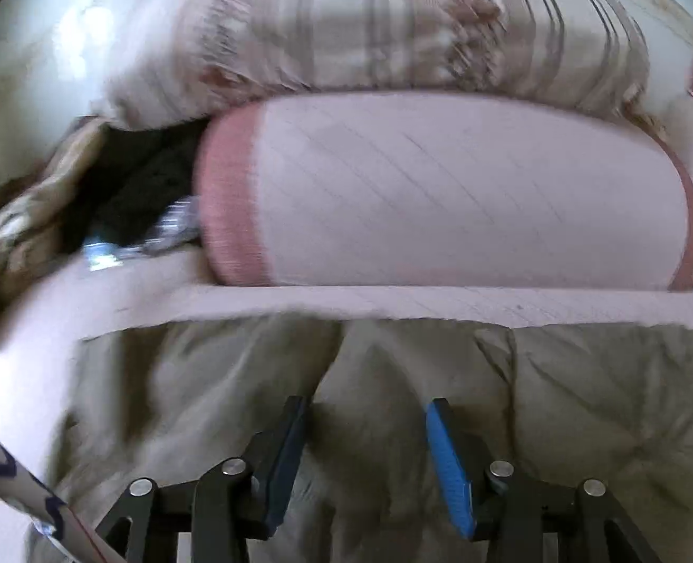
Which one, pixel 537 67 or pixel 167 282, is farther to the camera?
pixel 167 282

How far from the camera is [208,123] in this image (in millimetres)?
407

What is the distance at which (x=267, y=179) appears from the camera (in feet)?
1.13

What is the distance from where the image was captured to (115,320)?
336 millimetres

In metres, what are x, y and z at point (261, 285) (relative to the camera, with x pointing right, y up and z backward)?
(-0.107, -0.004, -0.401)

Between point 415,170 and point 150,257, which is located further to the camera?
point 150,257

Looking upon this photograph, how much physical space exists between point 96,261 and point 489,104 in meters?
0.60

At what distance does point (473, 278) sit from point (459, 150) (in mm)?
151

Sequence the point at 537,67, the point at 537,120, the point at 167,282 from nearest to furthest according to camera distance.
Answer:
the point at 537,67, the point at 537,120, the point at 167,282

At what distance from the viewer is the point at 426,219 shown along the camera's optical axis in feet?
1.11

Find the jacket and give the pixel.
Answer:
(609, 406)

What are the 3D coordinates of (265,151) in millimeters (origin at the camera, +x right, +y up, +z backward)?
(-93, 150, -342)

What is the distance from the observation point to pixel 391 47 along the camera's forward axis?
11.41 inches

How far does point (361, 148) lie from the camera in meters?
0.33

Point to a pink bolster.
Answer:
[451,194]

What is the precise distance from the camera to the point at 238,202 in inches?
14.11

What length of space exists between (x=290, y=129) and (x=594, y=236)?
392mm

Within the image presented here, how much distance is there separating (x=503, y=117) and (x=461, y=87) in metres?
0.06

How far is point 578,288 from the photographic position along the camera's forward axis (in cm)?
36.0
